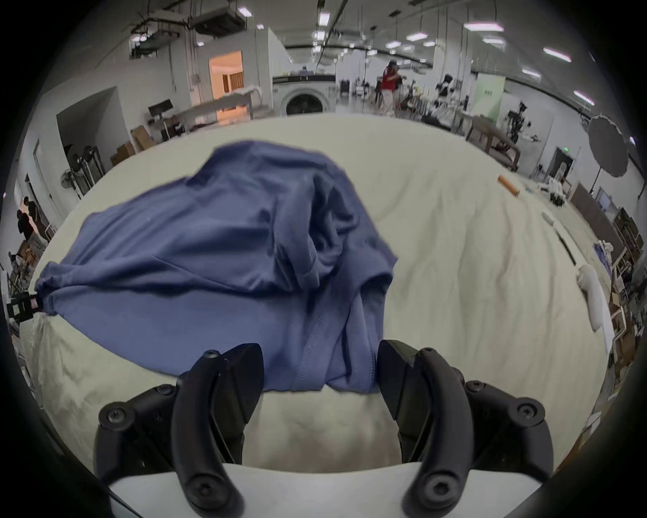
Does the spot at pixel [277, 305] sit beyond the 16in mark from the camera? No
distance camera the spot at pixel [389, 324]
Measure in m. 0.130m
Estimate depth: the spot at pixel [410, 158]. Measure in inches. 13.1in
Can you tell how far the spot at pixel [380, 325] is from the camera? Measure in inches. 5.3in
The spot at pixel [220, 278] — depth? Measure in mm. 186mm
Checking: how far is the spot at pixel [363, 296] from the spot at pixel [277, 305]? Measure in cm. 8.4cm
